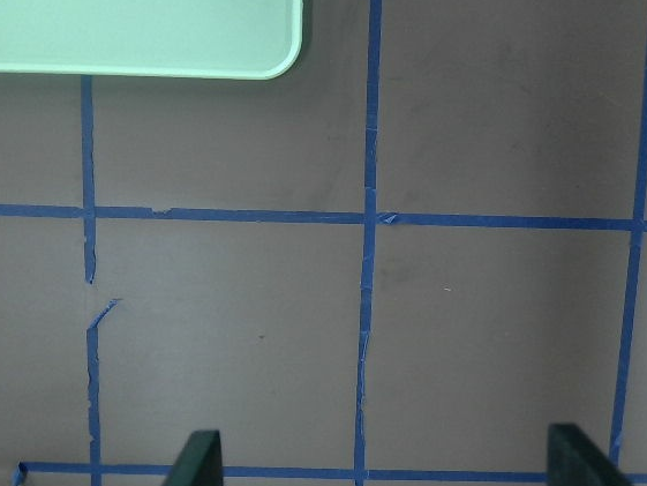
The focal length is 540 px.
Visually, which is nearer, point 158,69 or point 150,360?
point 158,69

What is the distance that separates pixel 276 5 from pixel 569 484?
1.368 feet

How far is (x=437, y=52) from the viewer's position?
44.8cm

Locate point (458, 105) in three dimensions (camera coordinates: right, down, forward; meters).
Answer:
(0.115, -0.117, 0.453)

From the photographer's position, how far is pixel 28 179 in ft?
1.533

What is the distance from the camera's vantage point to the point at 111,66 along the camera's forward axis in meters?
0.448

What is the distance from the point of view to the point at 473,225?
1.527 feet

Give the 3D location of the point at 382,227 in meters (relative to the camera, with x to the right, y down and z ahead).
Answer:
(0.051, -0.013, 0.467)

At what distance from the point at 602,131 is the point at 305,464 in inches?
15.68

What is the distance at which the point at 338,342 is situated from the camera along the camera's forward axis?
0.480 meters

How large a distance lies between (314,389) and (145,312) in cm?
16.5

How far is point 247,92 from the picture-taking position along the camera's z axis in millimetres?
455

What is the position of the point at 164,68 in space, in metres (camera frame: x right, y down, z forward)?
(-0.132, -0.145, 0.450)

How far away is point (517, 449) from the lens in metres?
0.490

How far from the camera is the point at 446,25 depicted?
0.445 metres

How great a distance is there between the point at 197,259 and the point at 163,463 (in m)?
0.194

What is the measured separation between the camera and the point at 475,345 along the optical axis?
1.570ft

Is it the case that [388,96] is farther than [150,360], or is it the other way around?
[150,360]

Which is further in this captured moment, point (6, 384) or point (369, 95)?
point (6, 384)

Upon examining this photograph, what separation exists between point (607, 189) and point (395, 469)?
0.316 m

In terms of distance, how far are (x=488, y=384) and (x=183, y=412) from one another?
10.96 inches
